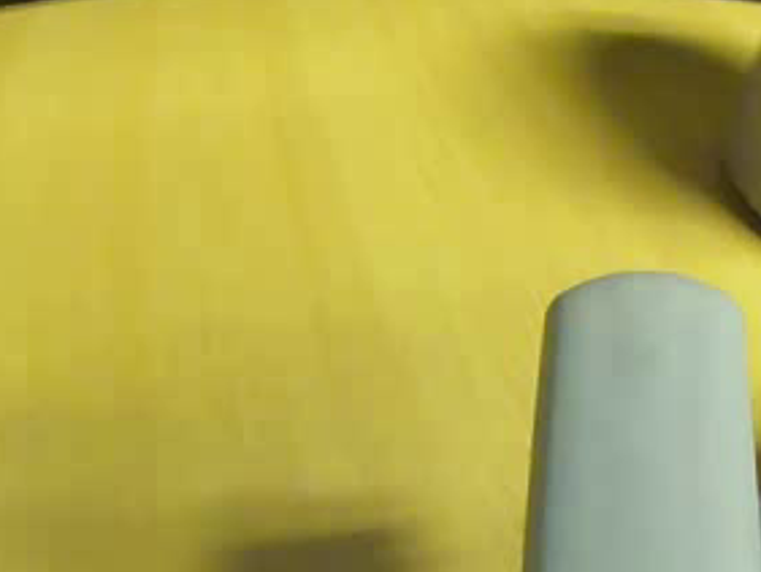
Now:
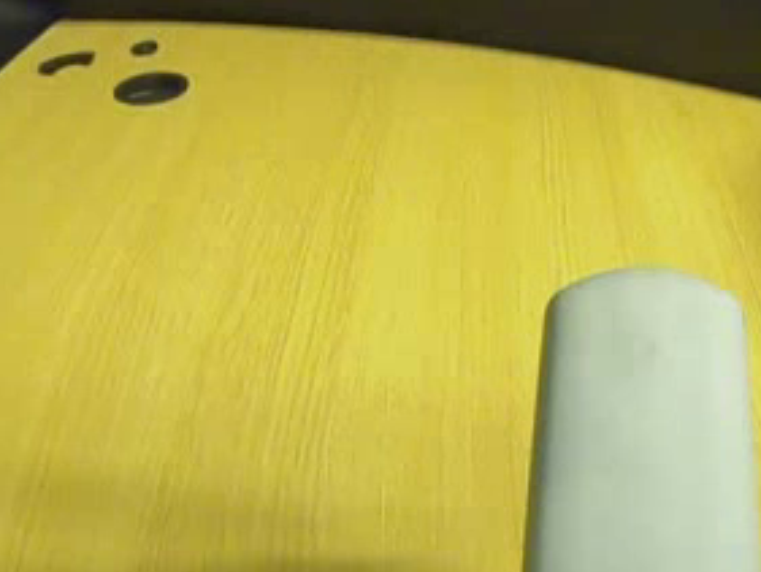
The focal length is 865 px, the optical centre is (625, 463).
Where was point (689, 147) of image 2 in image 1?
[387, 49]
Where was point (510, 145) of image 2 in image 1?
[153, 104]
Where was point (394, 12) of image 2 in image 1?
out of view
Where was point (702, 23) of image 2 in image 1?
out of view
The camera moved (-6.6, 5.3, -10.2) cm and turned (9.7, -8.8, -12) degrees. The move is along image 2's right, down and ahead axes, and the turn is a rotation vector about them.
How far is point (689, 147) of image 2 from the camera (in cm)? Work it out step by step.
In image 1: (387, 49)
Lens distortion: too large to triangulate
Depth: about 58.7 cm
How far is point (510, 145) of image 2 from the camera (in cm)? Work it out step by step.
In image 1: (153, 104)
Lens distortion: too large to triangulate
Depth: about 52.8 cm
